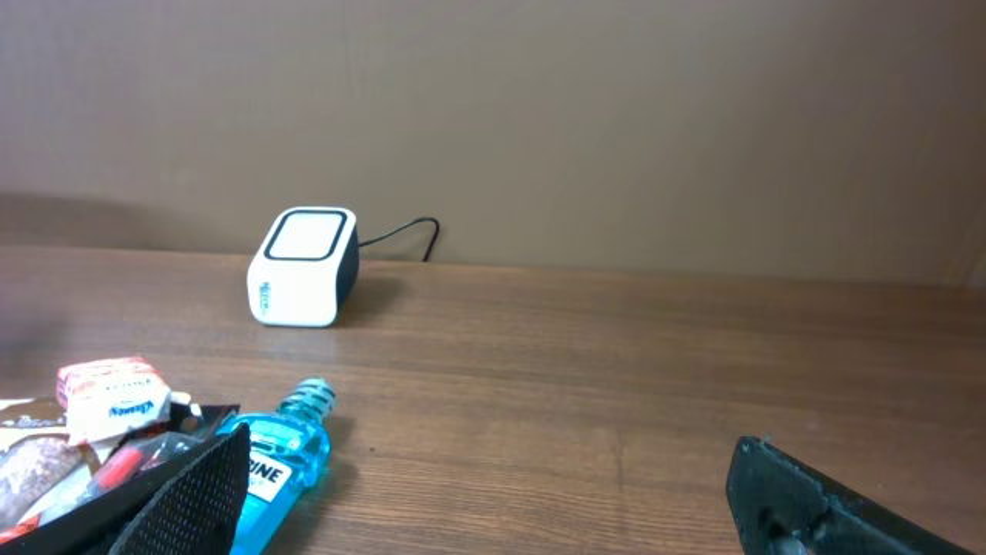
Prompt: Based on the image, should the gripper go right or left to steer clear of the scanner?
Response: Right.

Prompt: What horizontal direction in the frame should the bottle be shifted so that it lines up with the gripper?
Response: Right.

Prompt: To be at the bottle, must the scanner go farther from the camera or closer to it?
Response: Closer.

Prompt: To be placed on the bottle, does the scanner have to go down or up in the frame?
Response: Down.

